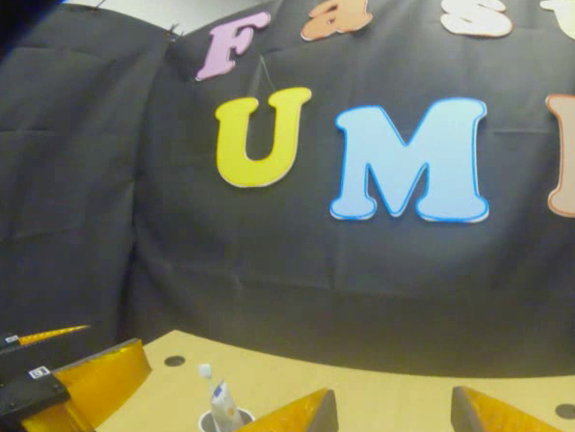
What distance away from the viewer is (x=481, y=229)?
45.3 centimetres

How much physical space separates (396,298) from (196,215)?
0.566 m

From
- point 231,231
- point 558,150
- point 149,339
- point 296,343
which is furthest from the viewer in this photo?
point 149,339

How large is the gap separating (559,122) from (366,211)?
0.422m

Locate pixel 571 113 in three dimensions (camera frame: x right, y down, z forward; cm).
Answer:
(48.4, -25.3, 36.1)

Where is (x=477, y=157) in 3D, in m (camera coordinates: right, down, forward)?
(0.318, -0.128, 0.457)

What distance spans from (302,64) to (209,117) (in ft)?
0.981

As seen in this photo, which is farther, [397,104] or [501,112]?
[397,104]

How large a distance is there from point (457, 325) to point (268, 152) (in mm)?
576

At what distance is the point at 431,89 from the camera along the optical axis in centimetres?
50.4

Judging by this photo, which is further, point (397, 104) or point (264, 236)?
point (264, 236)

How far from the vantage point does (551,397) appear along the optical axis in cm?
28.1

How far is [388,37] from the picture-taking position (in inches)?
22.23

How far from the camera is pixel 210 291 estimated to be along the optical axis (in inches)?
31.27

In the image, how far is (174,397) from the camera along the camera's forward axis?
45.7 cm

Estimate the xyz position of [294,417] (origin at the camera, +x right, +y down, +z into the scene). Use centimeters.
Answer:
(-0.5, 9.3, 10.5)

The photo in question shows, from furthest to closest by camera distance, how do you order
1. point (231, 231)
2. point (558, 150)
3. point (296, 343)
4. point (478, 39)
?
1. point (231, 231)
2. point (296, 343)
3. point (478, 39)
4. point (558, 150)

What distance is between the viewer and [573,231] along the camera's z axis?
0.361 meters

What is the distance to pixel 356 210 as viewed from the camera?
0.573 metres

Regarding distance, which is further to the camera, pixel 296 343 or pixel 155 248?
pixel 155 248

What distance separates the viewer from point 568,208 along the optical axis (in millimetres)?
368

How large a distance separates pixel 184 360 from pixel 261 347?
0.208m

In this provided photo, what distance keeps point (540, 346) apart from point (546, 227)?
27.1 cm
